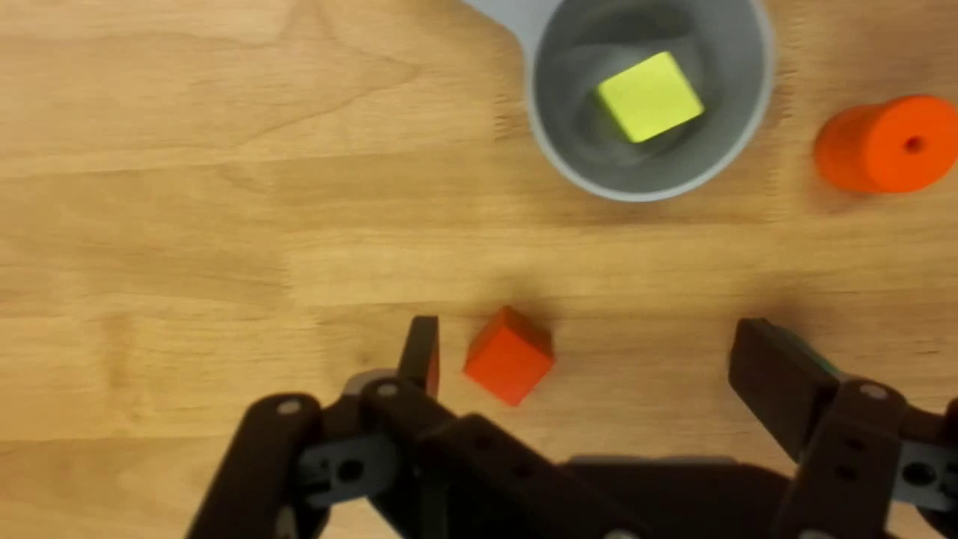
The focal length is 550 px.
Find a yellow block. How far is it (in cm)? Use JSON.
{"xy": [651, 98], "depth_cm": 21.7}
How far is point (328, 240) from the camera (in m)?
0.282
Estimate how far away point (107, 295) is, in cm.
29.9
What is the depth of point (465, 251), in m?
0.278
